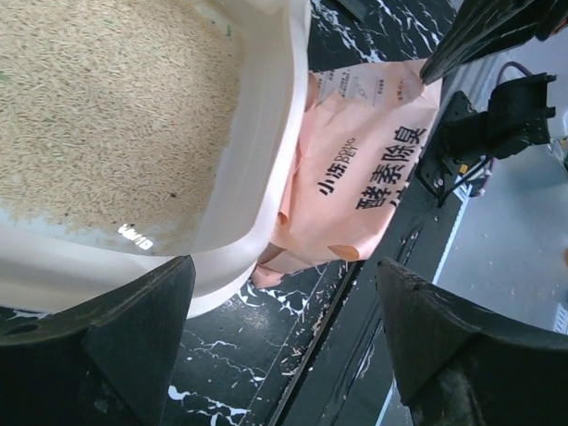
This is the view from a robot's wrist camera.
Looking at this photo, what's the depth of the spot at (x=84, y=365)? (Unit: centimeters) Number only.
7.1
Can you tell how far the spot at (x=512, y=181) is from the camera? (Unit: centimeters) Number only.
66.0
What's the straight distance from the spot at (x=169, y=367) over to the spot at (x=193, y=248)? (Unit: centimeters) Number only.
22.0
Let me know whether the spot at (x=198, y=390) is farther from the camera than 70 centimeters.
No.
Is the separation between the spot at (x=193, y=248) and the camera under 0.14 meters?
No.
